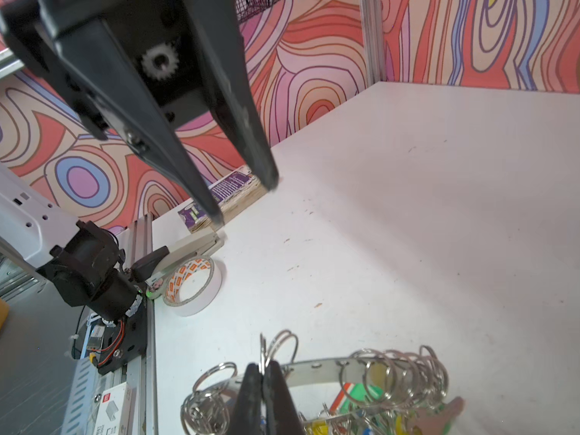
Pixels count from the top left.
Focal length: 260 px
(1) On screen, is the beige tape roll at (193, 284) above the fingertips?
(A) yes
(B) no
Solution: A
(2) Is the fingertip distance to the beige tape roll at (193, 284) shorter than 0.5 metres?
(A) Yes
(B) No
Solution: A
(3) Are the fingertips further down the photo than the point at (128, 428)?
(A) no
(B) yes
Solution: A
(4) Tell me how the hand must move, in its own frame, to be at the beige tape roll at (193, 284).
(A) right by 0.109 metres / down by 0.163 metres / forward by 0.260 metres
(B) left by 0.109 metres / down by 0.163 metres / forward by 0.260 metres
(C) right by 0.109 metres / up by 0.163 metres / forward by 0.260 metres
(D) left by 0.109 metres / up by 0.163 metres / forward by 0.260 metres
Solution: B
